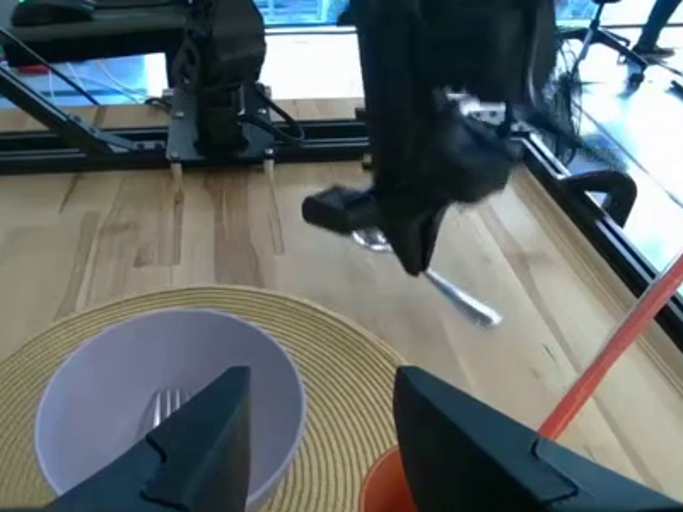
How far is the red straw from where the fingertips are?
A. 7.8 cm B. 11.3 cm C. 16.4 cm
C.
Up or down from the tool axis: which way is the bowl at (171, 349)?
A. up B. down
B.
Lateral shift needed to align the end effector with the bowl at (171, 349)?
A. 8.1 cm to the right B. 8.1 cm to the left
B.
